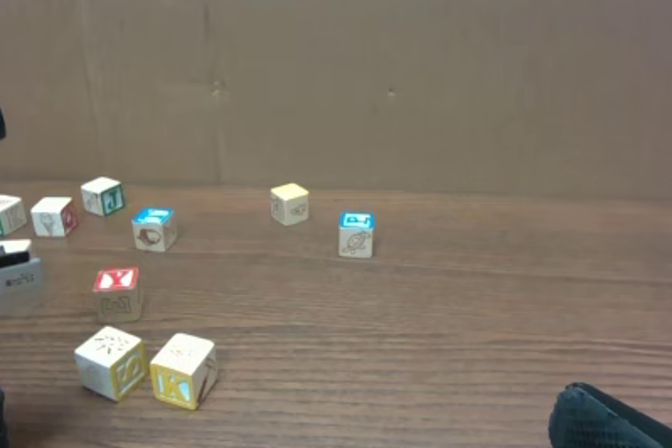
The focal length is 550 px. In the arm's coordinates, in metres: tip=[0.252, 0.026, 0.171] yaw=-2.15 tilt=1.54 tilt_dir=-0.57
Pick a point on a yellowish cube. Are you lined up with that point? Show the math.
Yellowish cube: at (186, 362)
Going straight down, the gripper lands: below the picture
Offset right in the picture ≈ -0.068 m
Offset up in the picture ≈ 0.180 m
Picture right, in the arm's axes = (cos(yaw), sin(yaw)) = (cos(-2.15), sin(-2.15)) = (-0.547, -0.837)
Picture up, in the arm's axes = (-sin(yaw), cos(yaw)) = (0.837, -0.547)
Move = offset right × picture right + offset up × picture up = -0.068 × (-0.547, -0.837) + 0.180 × (0.837, -0.547) = (0.188, -0.042) m
Target = tip + move = (0.252, 0.026) + (0.188, -0.042) = (0.440, -0.016) m
Distance to move = √(0.188² + (-0.042)²) = 0.193 m
Lined up (within 0.02 m)? 0.193 ≥ 0.02, so no
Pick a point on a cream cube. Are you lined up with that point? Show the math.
Cream cube: at (112, 354)
Going straight down, the gripper lands: below the picture
Offset right in the picture ≈ -0.115 m
Offset up in the picture ≈ 0.189 m
Picture right, in the arm's axes = (cos(yaw), sin(yaw)) = (cos(-2.15), sin(-2.15)) = (-0.547, -0.837)
Picture up, in the arm's axes = (-sin(yaw), cos(yaw)) = (0.837, -0.547)
Move = offset right × picture right + offset up × picture up = -0.115 × (-0.547, -0.837) + 0.189 × (0.837, -0.547) = (0.221, -0.007) m
Target = tip + move = (0.252, 0.026) + (0.221, -0.007) = (0.473, 0.019) m
Distance to move = √(0.221² + (-0.007)²) = 0.221 m
Lined up (within 0.02 m)? 0.221 ≥ 0.02, so no
